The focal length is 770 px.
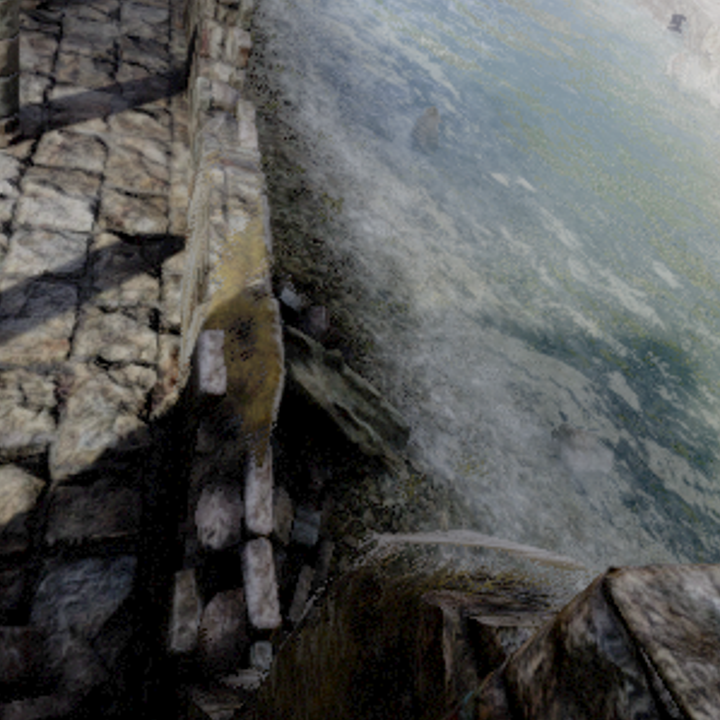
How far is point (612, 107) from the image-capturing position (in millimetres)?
26854

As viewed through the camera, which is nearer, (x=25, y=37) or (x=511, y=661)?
(x=511, y=661)

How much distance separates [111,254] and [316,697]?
6839mm

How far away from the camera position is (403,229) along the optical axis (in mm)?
16553

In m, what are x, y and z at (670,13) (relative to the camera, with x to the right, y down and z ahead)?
(15.85, -17.66, 35.82)

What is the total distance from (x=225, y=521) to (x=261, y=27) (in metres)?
16.9

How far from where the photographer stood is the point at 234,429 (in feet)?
22.8

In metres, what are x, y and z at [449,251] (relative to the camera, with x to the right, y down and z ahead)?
(1.99, -2.47, 16.82)

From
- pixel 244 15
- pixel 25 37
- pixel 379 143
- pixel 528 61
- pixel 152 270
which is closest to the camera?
pixel 152 270

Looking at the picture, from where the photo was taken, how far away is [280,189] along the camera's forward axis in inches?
598

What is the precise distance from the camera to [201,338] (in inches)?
276

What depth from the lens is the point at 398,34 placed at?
24604 mm

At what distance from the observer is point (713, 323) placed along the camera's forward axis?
18873 mm

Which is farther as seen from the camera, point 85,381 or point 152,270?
point 152,270

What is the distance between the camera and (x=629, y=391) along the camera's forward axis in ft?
52.3

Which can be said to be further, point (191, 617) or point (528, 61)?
point (528, 61)

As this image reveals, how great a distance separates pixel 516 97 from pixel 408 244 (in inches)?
447

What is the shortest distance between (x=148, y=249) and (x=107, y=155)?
1.82m

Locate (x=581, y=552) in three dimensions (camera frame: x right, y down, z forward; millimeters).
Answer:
(3476, 2884, 12477)

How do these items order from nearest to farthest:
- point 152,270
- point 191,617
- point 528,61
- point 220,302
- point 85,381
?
point 191,617, point 220,302, point 85,381, point 152,270, point 528,61

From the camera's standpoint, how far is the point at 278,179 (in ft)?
50.5

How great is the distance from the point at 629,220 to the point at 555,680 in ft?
71.1

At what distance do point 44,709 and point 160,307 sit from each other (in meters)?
4.04
